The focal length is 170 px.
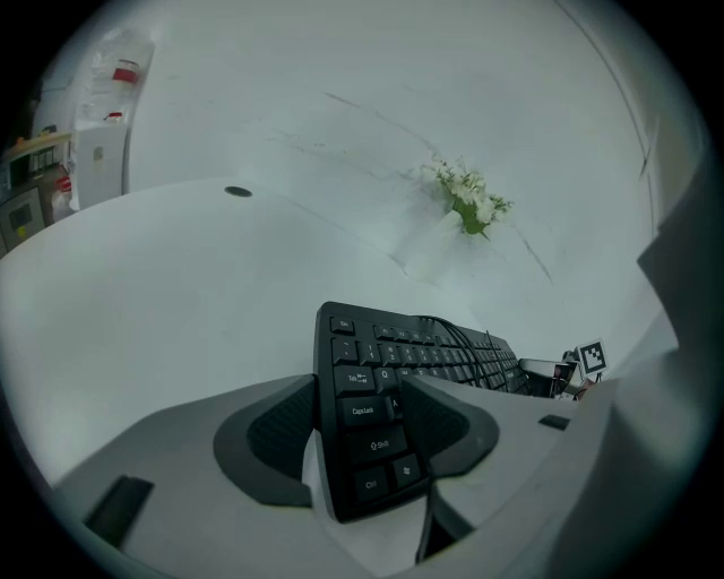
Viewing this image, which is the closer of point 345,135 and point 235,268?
point 235,268

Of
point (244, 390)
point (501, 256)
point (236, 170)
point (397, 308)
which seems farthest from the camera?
point (501, 256)

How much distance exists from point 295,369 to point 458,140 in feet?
1.93

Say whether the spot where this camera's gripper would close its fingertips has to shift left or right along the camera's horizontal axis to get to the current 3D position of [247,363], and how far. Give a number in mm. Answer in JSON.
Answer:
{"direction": "left", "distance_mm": 116}

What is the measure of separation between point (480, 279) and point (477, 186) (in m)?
0.34

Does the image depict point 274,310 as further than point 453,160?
No

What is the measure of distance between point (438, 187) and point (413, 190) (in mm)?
69

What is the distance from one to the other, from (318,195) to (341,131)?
0.587 ft

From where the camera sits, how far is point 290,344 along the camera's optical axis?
0.17m

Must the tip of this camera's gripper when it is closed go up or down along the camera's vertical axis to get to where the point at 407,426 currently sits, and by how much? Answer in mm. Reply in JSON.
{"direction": "down", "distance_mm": 30}

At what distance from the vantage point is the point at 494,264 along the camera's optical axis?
0.49 m

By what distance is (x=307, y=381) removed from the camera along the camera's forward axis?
8.6 centimetres

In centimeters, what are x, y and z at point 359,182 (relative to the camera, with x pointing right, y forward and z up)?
(-1.0, 41.0, 28.2)

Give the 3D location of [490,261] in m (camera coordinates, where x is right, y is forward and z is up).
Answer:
(0.427, 0.493, 0.091)

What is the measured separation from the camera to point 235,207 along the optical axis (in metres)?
0.29

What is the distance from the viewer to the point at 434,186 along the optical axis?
395 mm

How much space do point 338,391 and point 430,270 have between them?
421 millimetres

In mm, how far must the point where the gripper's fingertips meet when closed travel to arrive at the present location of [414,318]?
57

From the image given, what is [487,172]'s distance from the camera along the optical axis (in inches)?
13.99

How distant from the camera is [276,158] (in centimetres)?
37.9

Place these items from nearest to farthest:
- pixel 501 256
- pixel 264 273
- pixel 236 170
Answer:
pixel 264 273 → pixel 236 170 → pixel 501 256

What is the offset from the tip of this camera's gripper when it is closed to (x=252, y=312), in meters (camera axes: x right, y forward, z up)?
(-0.132, 0.062, 0.026)

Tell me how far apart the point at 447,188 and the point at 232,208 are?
0.49 meters

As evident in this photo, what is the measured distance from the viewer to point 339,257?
14.02 inches

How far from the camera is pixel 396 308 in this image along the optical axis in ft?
1.08

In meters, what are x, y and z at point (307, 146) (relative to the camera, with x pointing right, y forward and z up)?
(-0.148, 0.362, 0.377)

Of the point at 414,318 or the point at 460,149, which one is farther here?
the point at 460,149
